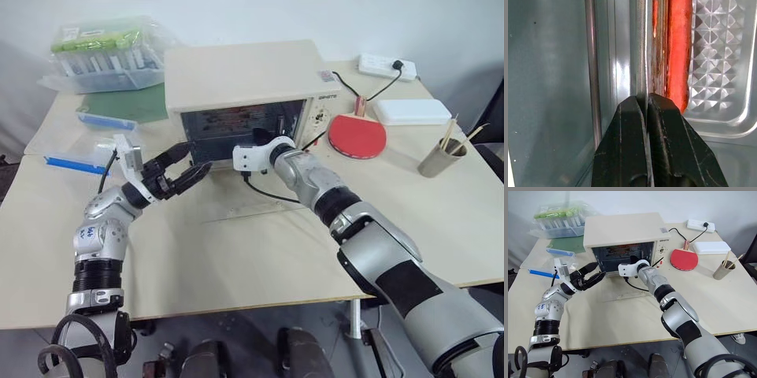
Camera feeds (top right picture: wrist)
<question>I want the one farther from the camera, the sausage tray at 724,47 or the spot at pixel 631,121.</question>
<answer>The sausage tray at 724,47</answer>
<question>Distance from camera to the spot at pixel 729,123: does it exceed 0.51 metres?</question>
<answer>No</answer>
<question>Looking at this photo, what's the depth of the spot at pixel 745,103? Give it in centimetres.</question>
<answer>24.8 centimetres</answer>
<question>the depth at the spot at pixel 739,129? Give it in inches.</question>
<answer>10.0 inches</answer>
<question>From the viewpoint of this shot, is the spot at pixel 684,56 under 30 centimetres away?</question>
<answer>Yes</answer>
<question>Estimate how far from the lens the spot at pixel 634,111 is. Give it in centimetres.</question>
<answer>7.7 centimetres</answer>
